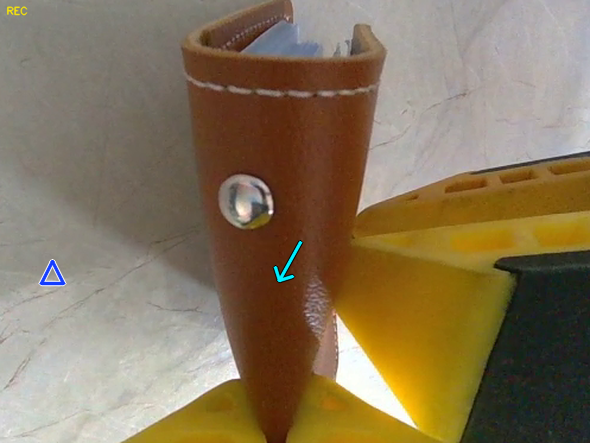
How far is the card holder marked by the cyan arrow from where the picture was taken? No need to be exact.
0.06 metres.
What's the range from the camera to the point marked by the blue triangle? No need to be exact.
0.10 metres.
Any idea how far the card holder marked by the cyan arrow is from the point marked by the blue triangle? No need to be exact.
0.06 metres.
